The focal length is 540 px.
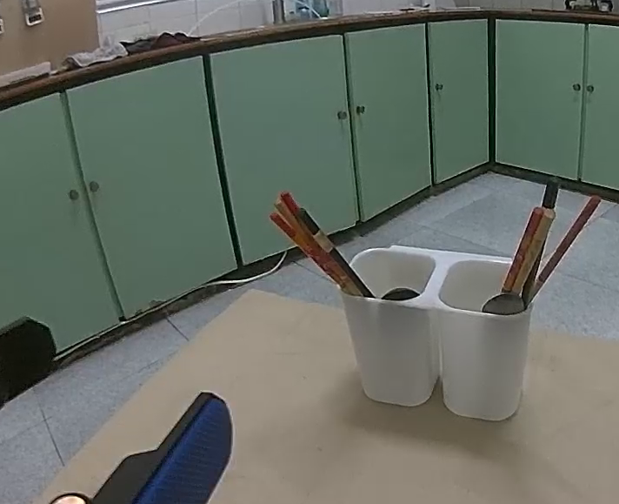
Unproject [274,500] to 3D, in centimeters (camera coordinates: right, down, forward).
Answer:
(-3.6, 19.1, 38.5)

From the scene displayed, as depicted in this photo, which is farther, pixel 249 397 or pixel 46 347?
pixel 249 397

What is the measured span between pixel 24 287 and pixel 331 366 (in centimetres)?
114.2

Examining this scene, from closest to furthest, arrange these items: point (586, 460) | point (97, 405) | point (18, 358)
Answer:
point (18, 358), point (586, 460), point (97, 405)

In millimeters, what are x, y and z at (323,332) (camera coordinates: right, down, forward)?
(14, 86, 577)

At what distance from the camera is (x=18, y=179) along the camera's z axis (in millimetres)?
1242

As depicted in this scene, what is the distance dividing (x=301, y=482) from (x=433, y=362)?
0.487 ft

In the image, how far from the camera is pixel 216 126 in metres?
1.546

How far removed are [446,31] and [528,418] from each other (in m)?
1.926

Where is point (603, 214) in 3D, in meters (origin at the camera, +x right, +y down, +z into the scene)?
(1.145, -0.147, 1.861)

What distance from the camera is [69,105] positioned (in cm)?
127.1

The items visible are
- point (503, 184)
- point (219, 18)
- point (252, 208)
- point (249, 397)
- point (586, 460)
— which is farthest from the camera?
point (503, 184)

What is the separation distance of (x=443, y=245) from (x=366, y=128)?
499mm

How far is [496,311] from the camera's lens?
0.360m

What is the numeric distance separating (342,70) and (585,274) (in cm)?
104.4

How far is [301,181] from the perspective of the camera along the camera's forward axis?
1769 mm

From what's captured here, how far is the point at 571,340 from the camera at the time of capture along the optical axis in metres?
0.488

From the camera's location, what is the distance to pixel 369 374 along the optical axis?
453 mm

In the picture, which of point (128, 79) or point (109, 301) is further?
point (109, 301)

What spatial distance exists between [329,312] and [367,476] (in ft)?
0.798

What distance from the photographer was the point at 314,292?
164.9 cm

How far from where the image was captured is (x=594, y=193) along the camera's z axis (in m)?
2.033

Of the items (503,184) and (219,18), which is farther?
(503,184)
